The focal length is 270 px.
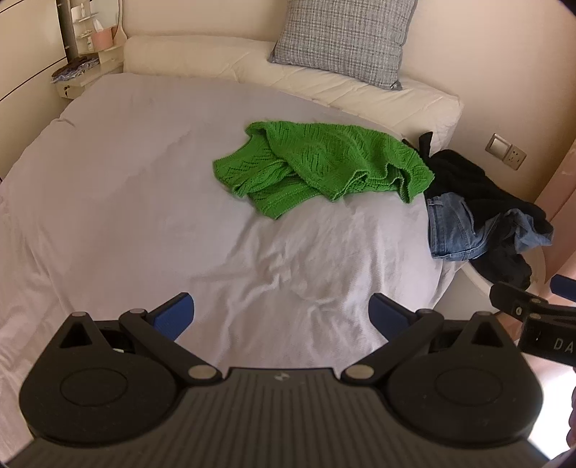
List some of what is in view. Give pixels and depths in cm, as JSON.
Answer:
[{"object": "green knit sweater", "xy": [320, 164], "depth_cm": 57.2}, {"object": "bed", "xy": [119, 187], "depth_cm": 53.2}]

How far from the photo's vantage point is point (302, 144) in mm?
612

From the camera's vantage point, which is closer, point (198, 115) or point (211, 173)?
point (211, 173)

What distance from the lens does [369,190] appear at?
550 mm

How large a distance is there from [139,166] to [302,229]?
1.381 feet

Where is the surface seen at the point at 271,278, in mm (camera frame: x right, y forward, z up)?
(-21, 505, -91)

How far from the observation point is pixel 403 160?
576 millimetres

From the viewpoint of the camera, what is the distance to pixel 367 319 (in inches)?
18.25

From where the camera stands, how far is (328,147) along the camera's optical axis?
591mm

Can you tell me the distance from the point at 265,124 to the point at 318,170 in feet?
0.659

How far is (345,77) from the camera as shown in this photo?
696 mm

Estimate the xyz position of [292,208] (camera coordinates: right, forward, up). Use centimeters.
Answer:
(2.1, 55.0, 4.4)

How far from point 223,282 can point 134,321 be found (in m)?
0.432

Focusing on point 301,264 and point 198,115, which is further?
point 198,115

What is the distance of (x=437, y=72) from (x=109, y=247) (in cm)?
103.5

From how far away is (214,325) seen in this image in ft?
1.484

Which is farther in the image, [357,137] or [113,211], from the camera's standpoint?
[357,137]

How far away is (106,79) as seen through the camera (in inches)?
34.11
